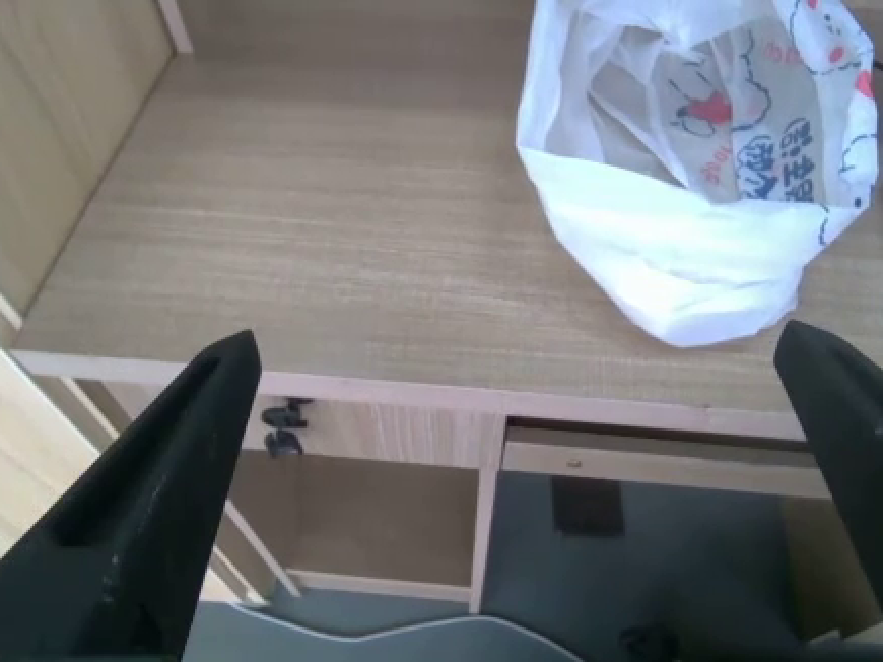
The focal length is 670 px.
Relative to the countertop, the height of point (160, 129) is 0.0 inches.
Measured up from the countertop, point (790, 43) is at 2.7 inches.
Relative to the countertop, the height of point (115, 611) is 10.4 inches.
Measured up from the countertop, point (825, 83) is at 2.8 inches.
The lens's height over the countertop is 13.5 inches.
